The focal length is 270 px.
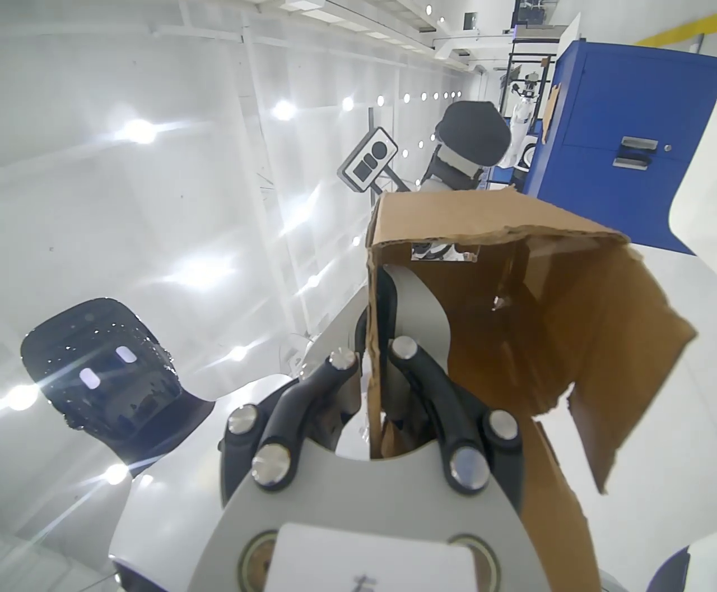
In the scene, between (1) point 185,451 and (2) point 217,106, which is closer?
(1) point 185,451

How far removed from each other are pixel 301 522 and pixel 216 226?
427.3 centimetres

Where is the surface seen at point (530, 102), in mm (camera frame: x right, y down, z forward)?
(1048, -1125, 1664)

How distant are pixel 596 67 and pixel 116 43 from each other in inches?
166.60

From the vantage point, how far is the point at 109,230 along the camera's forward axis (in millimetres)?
2769

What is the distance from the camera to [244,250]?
4.048 metres

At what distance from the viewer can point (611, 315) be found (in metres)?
0.103

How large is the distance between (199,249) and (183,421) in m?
3.794

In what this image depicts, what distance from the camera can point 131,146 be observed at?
110.85 inches

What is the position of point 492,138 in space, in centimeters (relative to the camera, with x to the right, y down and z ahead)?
(9.9, -10.9, 20.7)

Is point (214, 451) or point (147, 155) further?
point (147, 155)

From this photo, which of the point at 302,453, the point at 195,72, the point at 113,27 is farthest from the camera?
the point at 195,72

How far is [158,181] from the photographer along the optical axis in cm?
308.9

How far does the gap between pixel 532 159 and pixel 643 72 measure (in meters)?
0.616

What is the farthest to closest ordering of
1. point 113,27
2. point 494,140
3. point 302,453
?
point 113,27 → point 494,140 → point 302,453

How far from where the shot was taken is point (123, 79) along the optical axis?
2624 mm

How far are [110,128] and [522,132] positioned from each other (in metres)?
3.949

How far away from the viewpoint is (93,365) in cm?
34.7

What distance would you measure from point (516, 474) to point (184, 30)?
4.808 metres

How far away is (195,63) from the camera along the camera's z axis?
3164 millimetres

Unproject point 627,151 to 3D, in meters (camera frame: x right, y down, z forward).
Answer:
(0.854, -0.417, 0.829)

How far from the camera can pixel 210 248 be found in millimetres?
3666

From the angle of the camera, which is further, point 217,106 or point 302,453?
point 217,106
